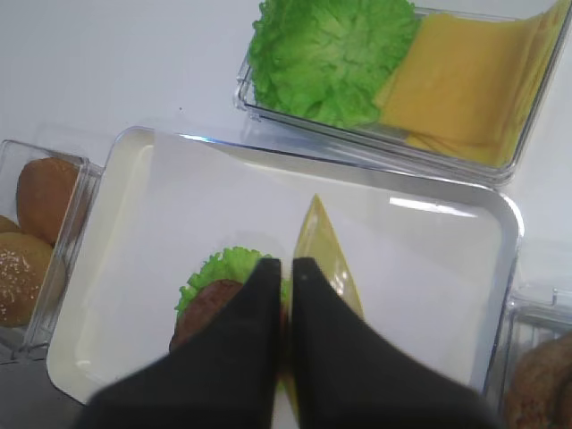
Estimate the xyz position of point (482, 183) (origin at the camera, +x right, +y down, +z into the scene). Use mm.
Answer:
(122, -11, 276)

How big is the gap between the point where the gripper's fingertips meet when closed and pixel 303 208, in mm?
232

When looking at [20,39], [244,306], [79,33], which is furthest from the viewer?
[20,39]

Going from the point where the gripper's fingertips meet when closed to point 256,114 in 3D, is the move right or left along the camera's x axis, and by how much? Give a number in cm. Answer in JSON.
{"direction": "left", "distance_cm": 2.4}

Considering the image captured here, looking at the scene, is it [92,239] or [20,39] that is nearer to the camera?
[92,239]

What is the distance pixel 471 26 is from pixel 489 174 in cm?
10.5

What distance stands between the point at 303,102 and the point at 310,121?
0.055 ft

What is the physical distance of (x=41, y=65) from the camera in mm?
546

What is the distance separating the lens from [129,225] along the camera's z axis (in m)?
0.43

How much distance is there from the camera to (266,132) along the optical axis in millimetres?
385

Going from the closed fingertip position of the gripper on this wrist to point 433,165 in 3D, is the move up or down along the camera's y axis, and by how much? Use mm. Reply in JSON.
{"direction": "up", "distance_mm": 49}

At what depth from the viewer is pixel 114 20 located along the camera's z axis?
503 mm

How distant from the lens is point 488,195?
27.9cm

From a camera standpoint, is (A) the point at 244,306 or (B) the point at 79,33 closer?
(A) the point at 244,306

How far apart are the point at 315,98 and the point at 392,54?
63 mm

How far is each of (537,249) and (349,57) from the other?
183mm

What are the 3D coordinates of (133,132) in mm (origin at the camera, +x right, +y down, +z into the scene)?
(-150, -66, 425)

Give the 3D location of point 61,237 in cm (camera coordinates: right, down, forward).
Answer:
(-20.9, 3.3, 40.4)

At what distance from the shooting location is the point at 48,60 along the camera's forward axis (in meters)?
0.54

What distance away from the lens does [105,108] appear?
481 mm

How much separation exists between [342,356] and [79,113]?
0.51m

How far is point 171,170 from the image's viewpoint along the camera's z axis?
1.341ft

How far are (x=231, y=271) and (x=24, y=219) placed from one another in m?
0.26

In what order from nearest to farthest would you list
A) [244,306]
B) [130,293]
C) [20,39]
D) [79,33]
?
[244,306], [130,293], [79,33], [20,39]

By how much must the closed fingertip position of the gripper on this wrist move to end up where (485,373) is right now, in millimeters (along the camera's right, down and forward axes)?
(121, 80, 146)

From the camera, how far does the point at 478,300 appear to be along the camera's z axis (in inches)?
11.24

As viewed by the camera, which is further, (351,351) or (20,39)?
(20,39)
